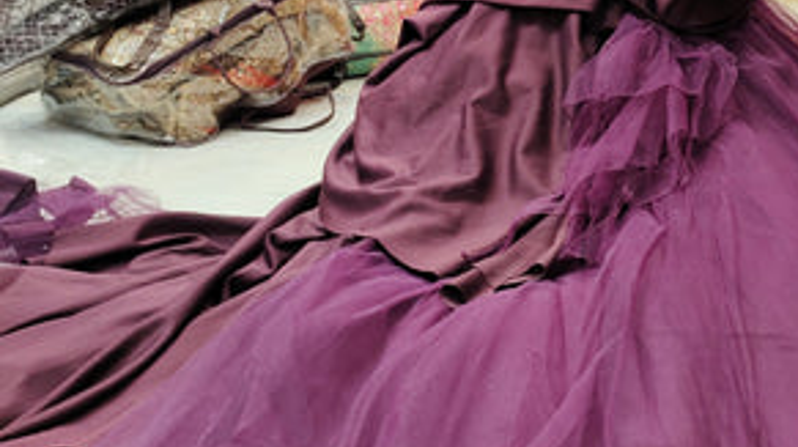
depth to the ruffled fabric detail at (640,124) (m)	1.64
